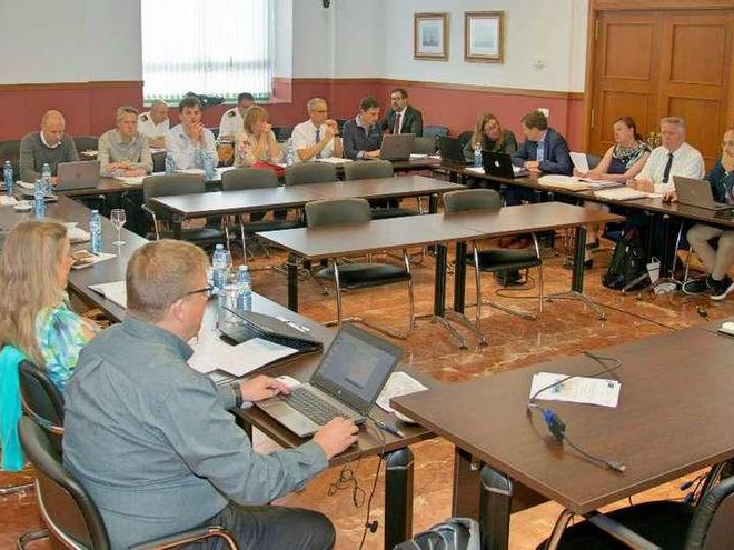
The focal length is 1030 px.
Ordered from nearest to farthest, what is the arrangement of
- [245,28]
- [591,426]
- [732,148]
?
[591,426] → [732,148] → [245,28]

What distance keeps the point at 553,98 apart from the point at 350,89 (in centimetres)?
341

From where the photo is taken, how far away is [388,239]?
6.19 metres

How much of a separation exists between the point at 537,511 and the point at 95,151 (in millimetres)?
6980

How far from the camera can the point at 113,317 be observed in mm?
4401

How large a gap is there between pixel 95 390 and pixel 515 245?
22.4ft

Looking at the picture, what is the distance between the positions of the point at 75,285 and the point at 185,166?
420 centimetres

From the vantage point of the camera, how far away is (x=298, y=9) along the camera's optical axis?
13.0 metres

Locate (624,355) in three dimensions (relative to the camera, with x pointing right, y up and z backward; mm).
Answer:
(934, -290, -3731)

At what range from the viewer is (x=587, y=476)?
2.73 m

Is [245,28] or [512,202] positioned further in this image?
[245,28]

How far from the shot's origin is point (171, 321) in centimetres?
277

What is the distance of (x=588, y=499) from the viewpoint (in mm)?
2598

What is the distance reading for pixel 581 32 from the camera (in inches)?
421

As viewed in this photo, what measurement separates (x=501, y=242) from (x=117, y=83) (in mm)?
4980

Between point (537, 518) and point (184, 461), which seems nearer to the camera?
point (184, 461)

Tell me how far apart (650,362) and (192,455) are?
1.80 metres

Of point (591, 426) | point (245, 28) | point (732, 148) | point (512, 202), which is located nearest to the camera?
point (591, 426)

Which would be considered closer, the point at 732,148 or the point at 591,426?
the point at 591,426

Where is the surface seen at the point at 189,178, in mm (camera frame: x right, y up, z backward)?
(-1334, 728, -7767)

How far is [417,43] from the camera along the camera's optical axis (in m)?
13.0

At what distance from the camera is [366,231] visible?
6434 mm

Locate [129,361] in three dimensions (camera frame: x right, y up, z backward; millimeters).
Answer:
(-605, -221, -2633)
